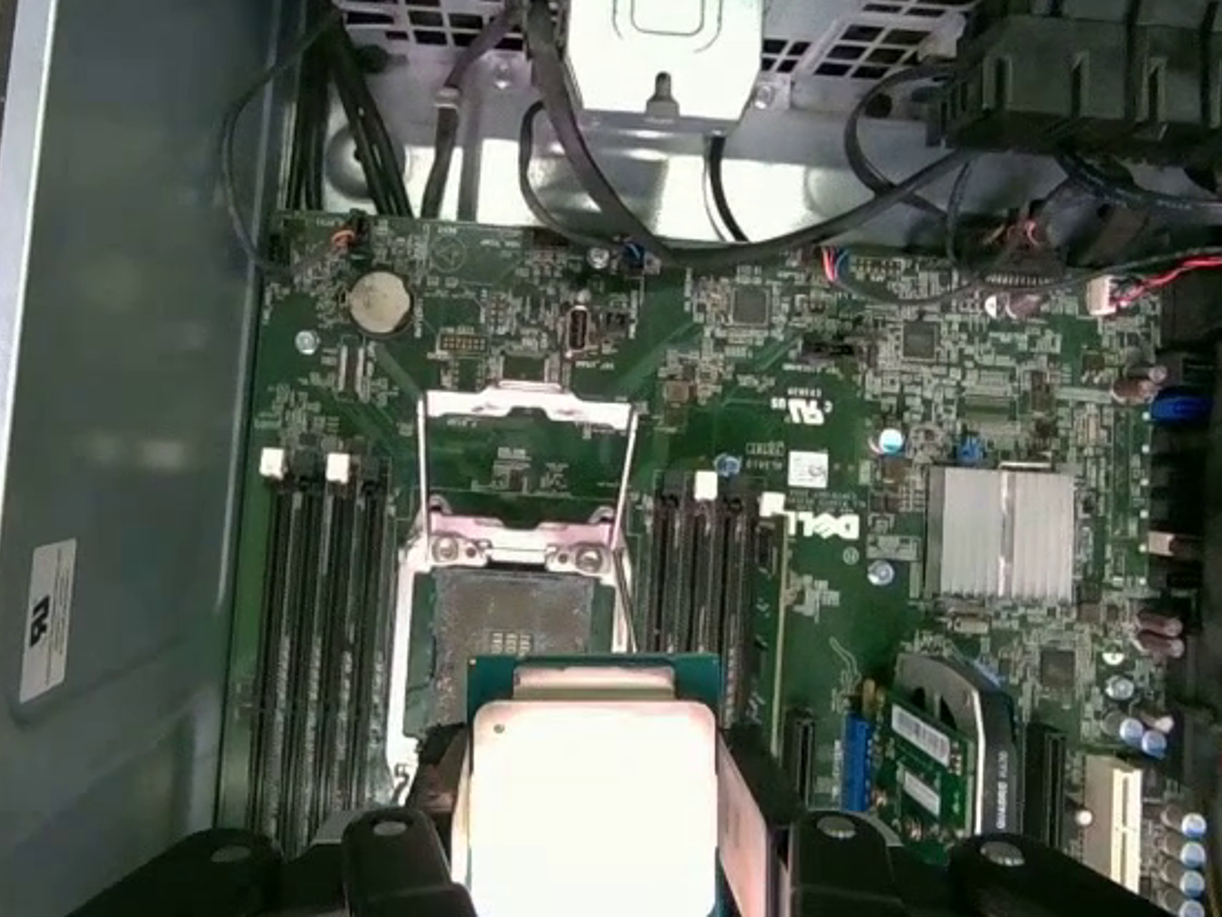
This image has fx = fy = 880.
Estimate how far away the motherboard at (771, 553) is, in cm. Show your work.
Physical size ~ 30.2 cm
Opposite edges: (240, 528), (1147, 571)
Apparent size = sqrt((1147 - 240)**2 + (571 - 528)**2) = 908 px
Depth = focal length * physical size / apparent size = 880 * 30.2 / 908 = 29.3 cm
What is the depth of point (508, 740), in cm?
15.1
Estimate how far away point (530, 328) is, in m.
0.29
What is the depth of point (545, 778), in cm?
15.1
